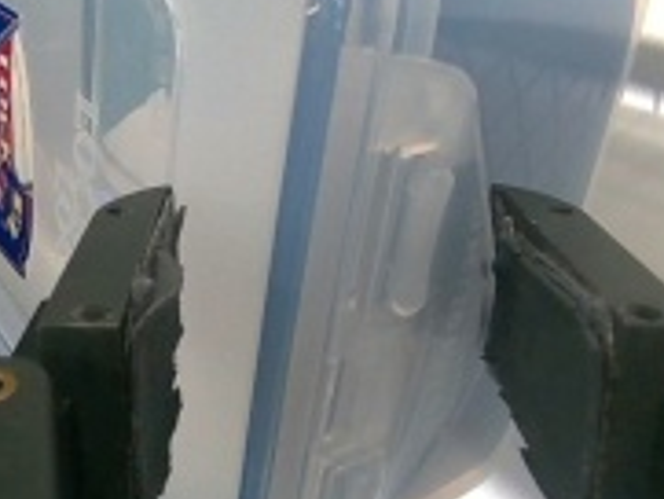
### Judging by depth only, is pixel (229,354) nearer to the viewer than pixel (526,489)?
yes

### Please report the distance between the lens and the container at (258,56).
8.8 centimetres

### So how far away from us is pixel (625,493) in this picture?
7.8 centimetres

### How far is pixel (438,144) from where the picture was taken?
9.2 centimetres

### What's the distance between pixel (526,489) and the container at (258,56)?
27.2 centimetres

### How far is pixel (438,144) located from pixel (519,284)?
1.8 centimetres

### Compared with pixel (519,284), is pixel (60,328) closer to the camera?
yes

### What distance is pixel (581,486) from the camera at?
7.9 centimetres

